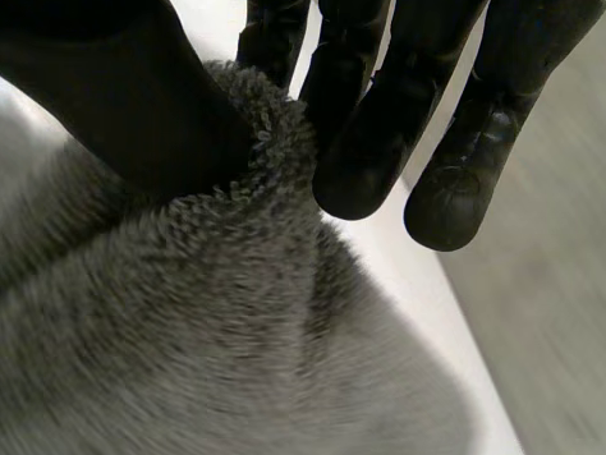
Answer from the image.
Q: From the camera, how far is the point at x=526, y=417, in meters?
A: Approx. 0.596 m
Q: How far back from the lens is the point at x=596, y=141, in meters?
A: Approx. 0.611 m
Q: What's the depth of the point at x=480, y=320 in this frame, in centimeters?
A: Approx. 65.5 cm
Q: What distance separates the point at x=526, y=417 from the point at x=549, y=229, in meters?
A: Approx. 0.228 m
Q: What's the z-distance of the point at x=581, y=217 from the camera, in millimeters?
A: Approx. 605 mm
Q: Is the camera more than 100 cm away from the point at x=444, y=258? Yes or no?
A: No
